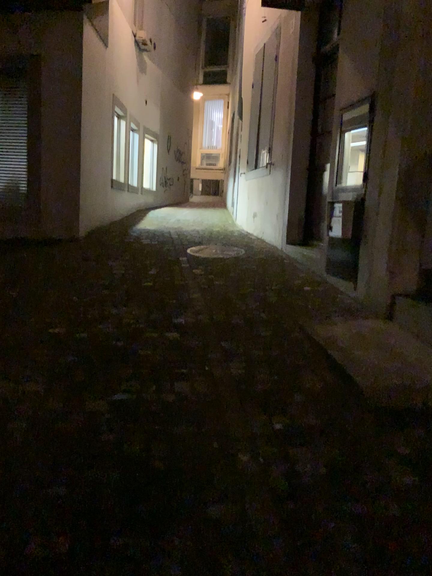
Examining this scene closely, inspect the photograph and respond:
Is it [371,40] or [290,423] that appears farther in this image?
[371,40]

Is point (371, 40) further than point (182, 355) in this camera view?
Yes

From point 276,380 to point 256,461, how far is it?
2.17 ft

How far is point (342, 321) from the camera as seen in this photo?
130 inches

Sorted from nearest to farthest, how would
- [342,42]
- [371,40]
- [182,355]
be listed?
1. [182,355]
2. [371,40]
3. [342,42]

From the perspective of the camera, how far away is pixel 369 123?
368 cm

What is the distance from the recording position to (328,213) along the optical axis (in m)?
4.40

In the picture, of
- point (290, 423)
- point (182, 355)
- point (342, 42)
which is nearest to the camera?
point (290, 423)

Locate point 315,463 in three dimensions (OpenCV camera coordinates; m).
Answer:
(0.39, 0.71, 1.87)

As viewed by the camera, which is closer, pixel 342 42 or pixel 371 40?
pixel 371 40

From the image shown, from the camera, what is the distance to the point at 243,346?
9.48 feet

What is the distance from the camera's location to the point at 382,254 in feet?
11.4

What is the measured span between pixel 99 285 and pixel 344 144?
7.97 feet

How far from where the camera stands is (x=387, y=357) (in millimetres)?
2578

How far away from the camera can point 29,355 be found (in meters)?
2.58

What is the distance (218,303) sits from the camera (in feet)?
12.2

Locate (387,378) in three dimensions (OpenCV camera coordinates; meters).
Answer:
(0.83, 0.47, 2.32)

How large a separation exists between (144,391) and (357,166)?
260cm

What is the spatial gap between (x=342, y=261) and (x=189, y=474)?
112 inches

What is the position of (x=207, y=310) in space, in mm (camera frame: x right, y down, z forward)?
(-60, 213, 3529)

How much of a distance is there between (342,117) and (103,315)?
2.68m

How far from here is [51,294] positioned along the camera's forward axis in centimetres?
376

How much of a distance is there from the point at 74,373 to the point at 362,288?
238 cm
